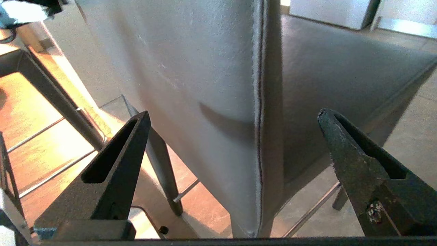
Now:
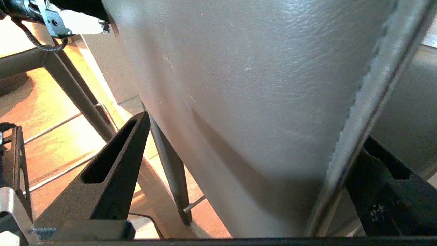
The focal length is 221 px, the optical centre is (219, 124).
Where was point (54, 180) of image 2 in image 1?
[39, 189]
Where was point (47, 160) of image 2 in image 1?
[30, 170]
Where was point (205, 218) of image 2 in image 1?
[195, 207]
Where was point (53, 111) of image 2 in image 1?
[31, 121]
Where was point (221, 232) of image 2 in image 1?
[211, 217]
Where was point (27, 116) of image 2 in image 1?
[3, 128]
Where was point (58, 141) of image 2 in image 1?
[40, 150]
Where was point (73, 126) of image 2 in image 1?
[53, 134]
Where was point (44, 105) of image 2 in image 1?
[20, 116]
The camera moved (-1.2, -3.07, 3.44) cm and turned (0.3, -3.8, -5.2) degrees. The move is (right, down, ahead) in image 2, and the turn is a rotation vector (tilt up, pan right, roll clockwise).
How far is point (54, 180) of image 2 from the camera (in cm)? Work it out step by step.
Same point in image 1: (39, 189)
Lens distortion: small
Without the rotation = (39, 189) rotated by (-0.3, 3.8, 5.2) degrees = (57, 172)
Shift in y = 172 - 180 = -8 px, too small to triangulate
Depth ≈ 93.2 cm
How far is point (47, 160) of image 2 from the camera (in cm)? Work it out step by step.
Same point in image 1: (30, 170)
Lens distortion: small
Without the rotation = (30, 170) rotated by (-0.3, 3.8, 5.2) degrees = (51, 153)
Shift in y = 153 - 160 = -7 px, too small to triangulate
Depth ≈ 101.5 cm
